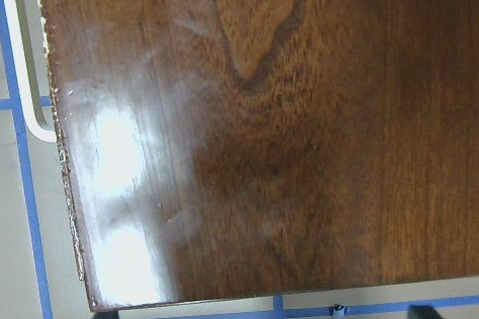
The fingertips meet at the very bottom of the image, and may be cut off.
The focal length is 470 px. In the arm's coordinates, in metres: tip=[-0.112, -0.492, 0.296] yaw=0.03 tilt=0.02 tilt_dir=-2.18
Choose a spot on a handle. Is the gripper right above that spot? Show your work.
Handle: at (31, 108)
Spot straight below the gripper: (250, 235)
Offset right in the picture ≈ -0.136 m
Offset up in the picture ≈ 0.069 m
Picture right, in the arm's axes = (cos(yaw), sin(yaw)) = (cos(0.03), sin(0.03)) = (1.000, 0.030)
Picture up, in the arm's axes = (-sin(yaw), cos(yaw)) = (-0.030, 1.000)
Move = offset right × picture right + offset up × picture up = -0.136 × (1.000, 0.030) + 0.069 × (-0.030, 1.000) = (-0.138, 0.065) m
Goal = tip + move = (-0.112, -0.492) + (-0.138, 0.065) = (-0.250, -0.427) m
Distance to move = √((-0.138)² + 0.065²) = 0.153 m
Lined up (within 0.02 m)? 0.153 ≥ 0.02, so no
